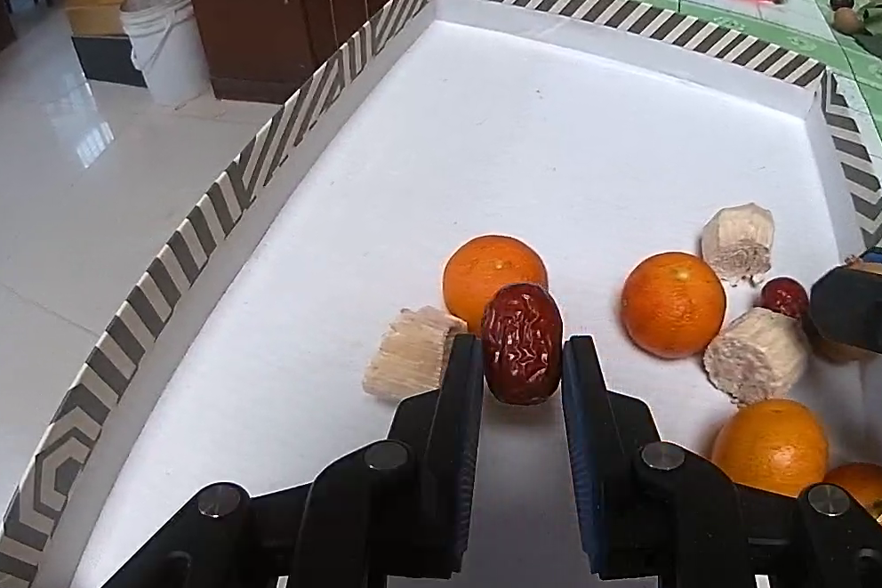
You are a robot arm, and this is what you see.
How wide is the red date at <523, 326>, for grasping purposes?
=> Approximately 1.7 cm
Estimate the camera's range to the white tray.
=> Approximately 23.9 cm
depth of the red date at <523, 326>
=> Approximately 12.1 cm
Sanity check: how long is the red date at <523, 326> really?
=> Approximately 2.8 cm
